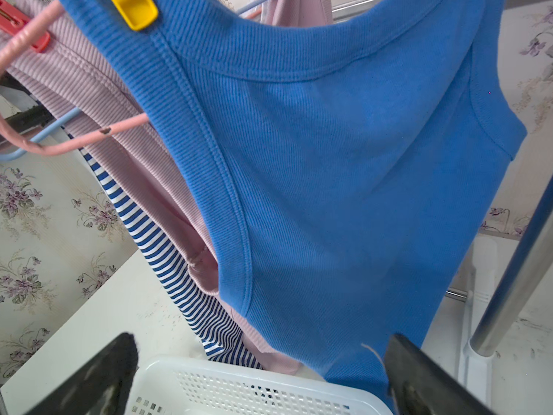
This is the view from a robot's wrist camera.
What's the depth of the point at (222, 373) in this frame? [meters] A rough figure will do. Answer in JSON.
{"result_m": 0.33}

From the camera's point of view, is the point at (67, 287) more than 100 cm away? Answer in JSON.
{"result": false}

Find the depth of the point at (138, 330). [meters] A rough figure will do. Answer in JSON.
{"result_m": 0.53}

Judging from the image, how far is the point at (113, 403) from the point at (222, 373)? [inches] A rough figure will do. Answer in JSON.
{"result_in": 11}

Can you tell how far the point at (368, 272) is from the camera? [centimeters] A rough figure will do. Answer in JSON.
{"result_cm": 27}

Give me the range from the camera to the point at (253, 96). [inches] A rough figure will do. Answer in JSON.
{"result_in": 5}

